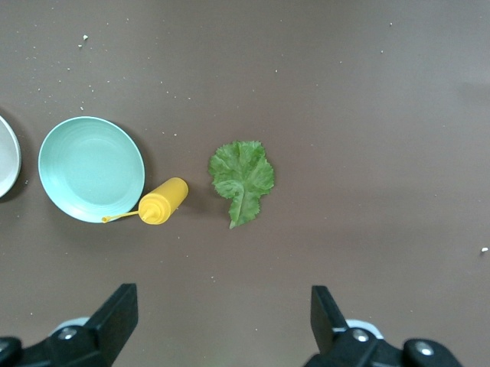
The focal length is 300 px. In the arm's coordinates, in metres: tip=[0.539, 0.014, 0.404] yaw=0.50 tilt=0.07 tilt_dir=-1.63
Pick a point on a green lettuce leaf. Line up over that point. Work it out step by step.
Green lettuce leaf: at (240, 170)
Spot straight below the gripper: (246, 180)
Offset right in the picture ≈ -0.011 m
Offset up in the picture ≈ 0.020 m
Picture right, in the arm's axes = (cos(yaw), sin(yaw)) = (cos(0.50), sin(0.50)) = (0.878, 0.479)
Picture up, in the arm's axes = (-sin(yaw), cos(yaw)) = (-0.479, 0.878)
Move = offset right × picture right + offset up × picture up = -0.011 × (0.878, 0.479) + 0.020 × (-0.479, 0.878) = (-0.019, 0.012) m
Target = tip + move = (0.539, 0.014) + (-0.019, 0.012) = (0.520, 0.026) m
Distance to move = √((-0.019)² + 0.012²) = 0.022 m
Lined up before moving (within 0.02 m)? 0.022 ≥ 0.02, so no
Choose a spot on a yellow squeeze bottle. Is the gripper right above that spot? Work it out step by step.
Yellow squeeze bottle: at (157, 206)
Spot straight below the gripper: (246, 180)
Offset right in the picture ≈ -0.123 m
Offset up in the picture ≈ -0.014 m
Picture right, in the arm's axes = (cos(yaw), sin(yaw)) = (cos(0.50), sin(0.50)) = (0.878, 0.479)
Picture up, in the arm's axes = (-sin(yaw), cos(yaw)) = (-0.479, 0.878)
Move = offset right × picture right + offset up × picture up = -0.123 × (0.878, 0.479) + (-0.014) × (-0.479, 0.878) = (-0.101, -0.071) m
Target = tip + move = (0.539, 0.014) + (-0.101, -0.071) = (0.438, -0.057) m
Distance to move = √((-0.101)² + (-0.071)²) = 0.123 m
Lined up (within 0.02 m)? 0.123 ≥ 0.02, so no
